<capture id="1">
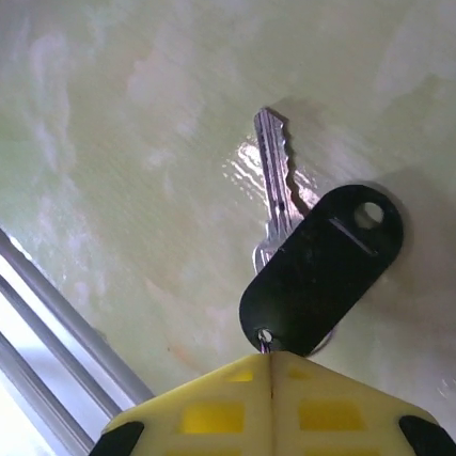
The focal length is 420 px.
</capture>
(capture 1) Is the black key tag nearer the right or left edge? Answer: Right
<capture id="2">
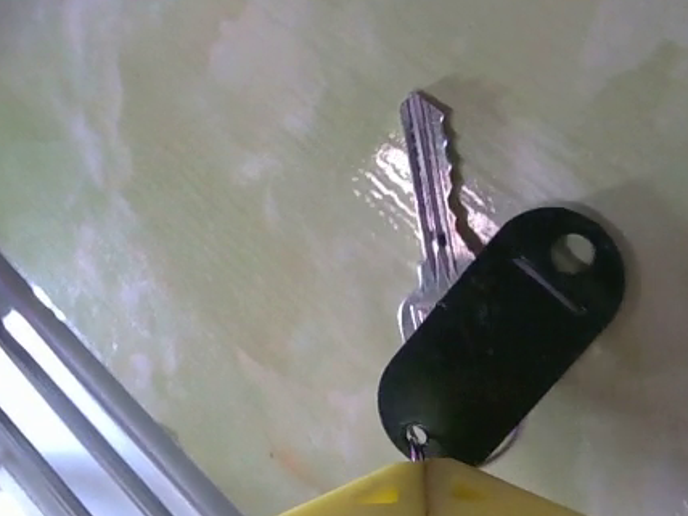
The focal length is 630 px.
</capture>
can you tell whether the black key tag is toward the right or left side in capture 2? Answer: Right
